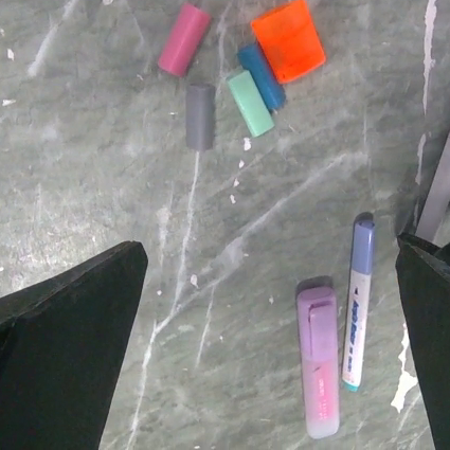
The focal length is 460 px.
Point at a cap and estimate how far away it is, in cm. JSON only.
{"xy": [285, 31], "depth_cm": 20.5}
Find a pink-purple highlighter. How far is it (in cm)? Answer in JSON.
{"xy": [317, 299], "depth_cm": 26.7}
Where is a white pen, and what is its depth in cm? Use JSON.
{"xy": [363, 232], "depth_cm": 26.4}
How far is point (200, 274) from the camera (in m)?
0.256
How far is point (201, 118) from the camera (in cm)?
22.1
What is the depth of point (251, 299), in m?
0.270
